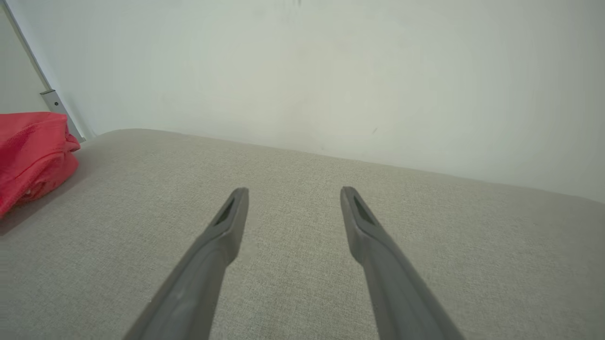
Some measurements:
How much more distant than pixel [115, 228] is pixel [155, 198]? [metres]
0.041
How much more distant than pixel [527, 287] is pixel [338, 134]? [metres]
0.341
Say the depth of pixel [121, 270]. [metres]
0.222
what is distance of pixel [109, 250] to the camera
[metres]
0.240
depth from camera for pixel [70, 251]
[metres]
0.239
